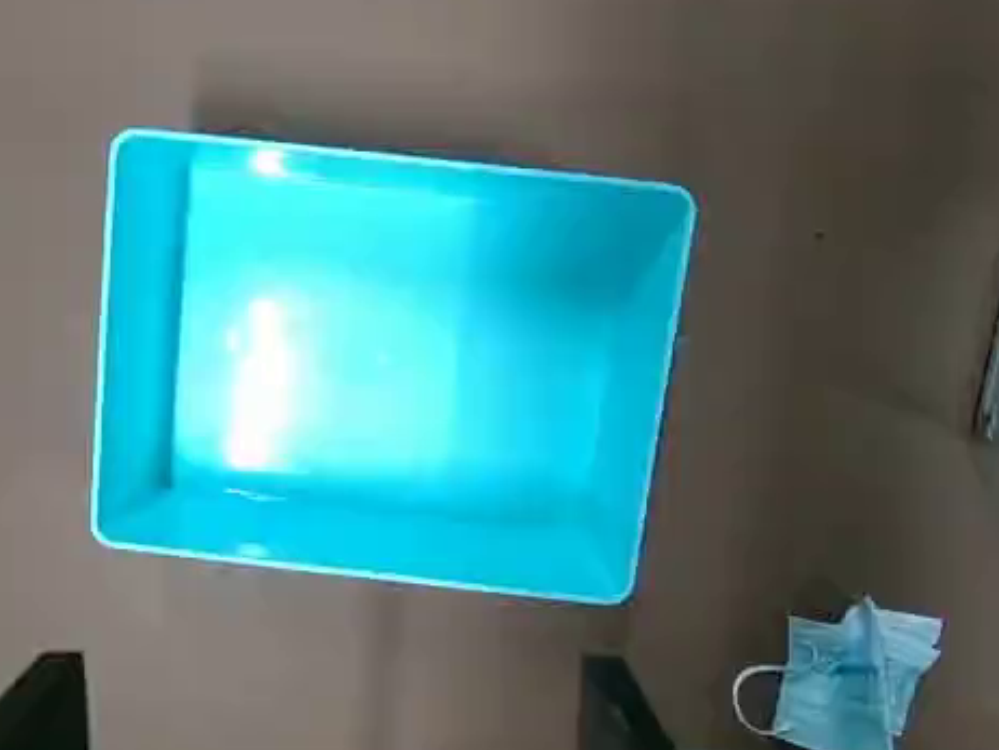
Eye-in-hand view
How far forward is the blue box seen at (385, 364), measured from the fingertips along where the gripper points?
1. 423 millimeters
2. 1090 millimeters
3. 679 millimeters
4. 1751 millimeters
1
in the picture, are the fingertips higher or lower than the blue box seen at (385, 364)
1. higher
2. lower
2
